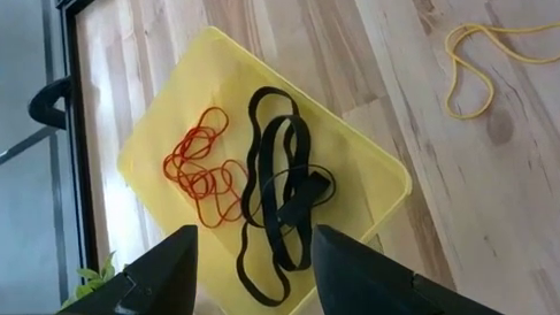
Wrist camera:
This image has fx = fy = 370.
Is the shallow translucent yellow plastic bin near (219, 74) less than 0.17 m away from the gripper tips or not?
No.
